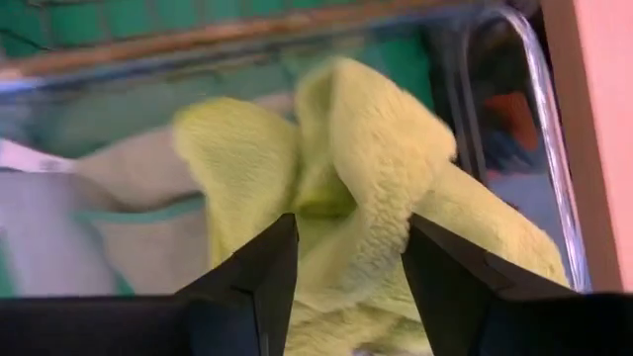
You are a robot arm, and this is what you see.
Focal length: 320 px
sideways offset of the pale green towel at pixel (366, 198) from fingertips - right 4 mm
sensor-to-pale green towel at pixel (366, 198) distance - 95 mm
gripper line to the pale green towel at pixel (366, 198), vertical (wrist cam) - up 17 mm
